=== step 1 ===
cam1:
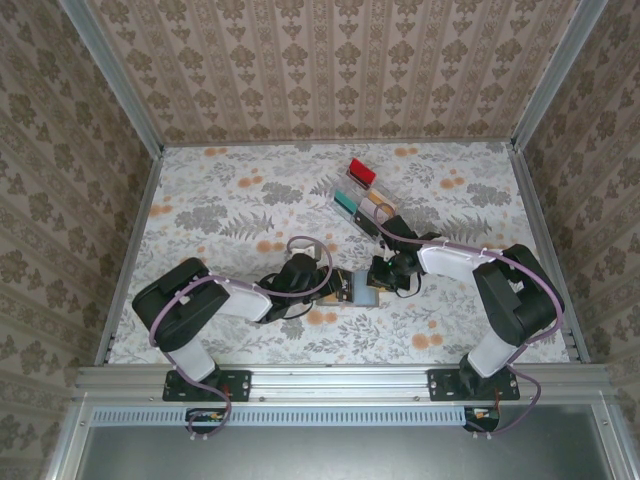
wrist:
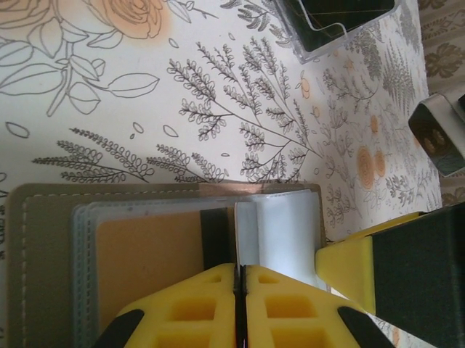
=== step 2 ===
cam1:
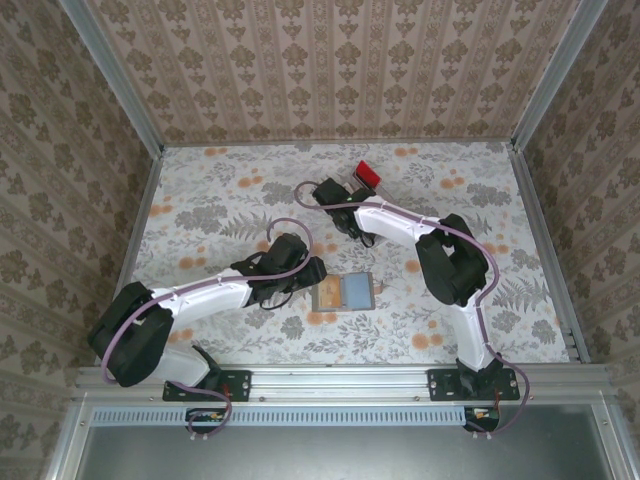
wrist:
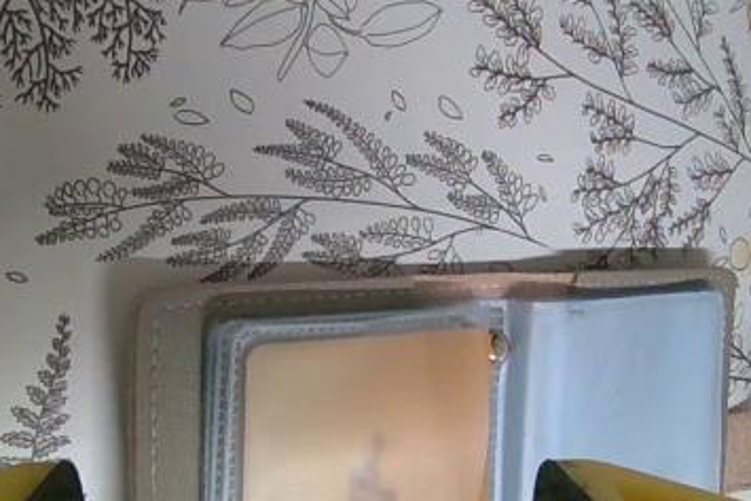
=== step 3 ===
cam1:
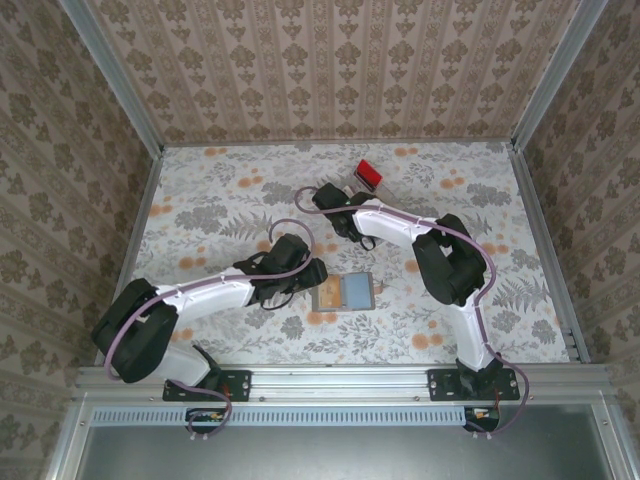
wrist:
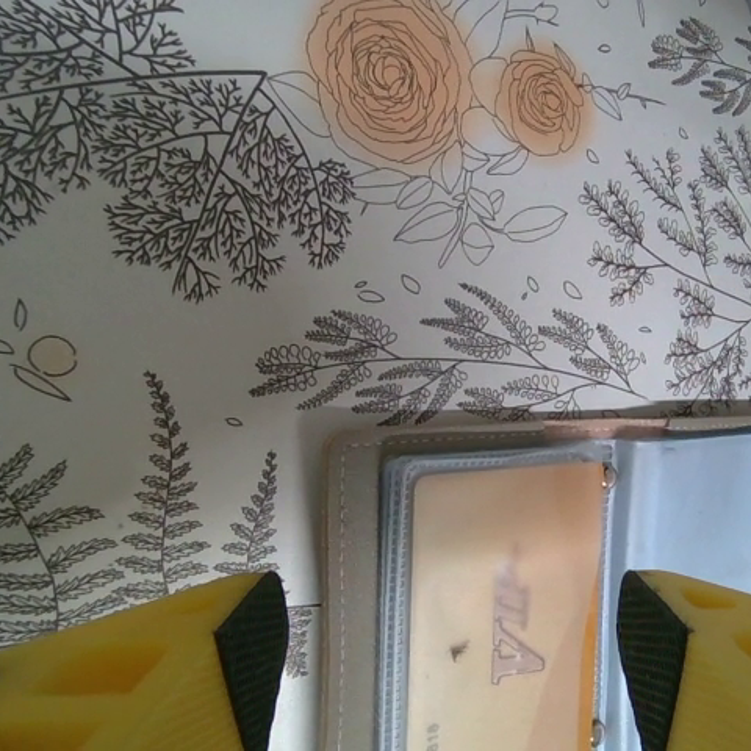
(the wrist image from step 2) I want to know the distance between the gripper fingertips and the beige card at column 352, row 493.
About 59 millimeters straight-line.
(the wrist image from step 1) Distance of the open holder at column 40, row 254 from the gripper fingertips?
58 millimeters.
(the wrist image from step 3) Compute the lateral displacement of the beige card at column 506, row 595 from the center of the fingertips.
Roughly 14 millimeters to the right for the beige card at column 506, row 595.
